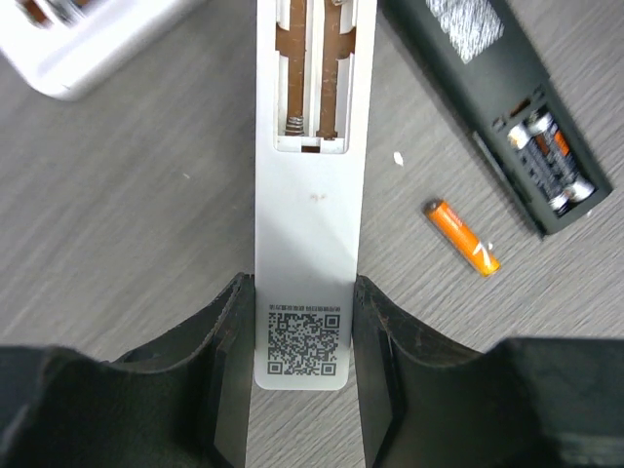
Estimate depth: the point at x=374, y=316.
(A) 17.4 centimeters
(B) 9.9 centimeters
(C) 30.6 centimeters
(B) 9.9 centimeters
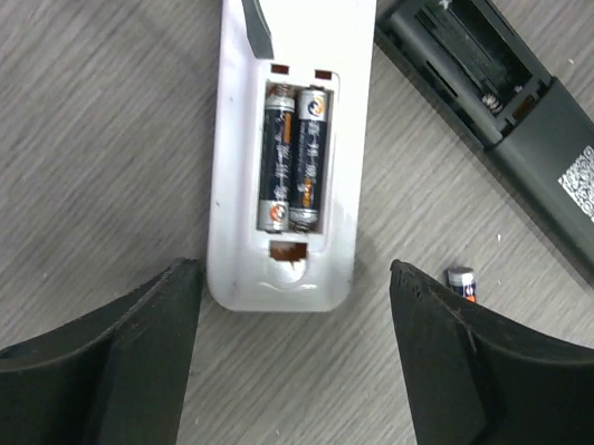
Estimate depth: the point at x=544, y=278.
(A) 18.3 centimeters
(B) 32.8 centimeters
(A) 18.3 centimeters
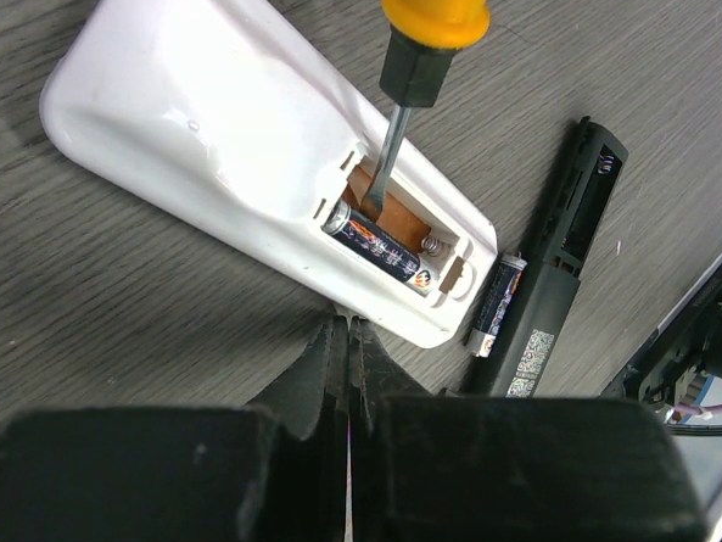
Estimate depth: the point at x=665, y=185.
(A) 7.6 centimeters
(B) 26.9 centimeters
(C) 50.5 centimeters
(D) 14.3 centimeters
(B) 26.9 centimeters
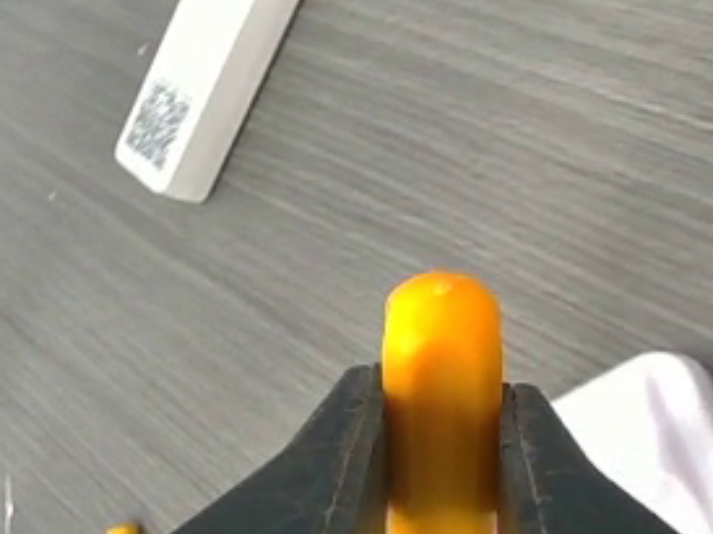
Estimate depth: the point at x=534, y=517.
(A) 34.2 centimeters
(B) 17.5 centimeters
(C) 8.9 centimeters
(C) 8.9 centimeters
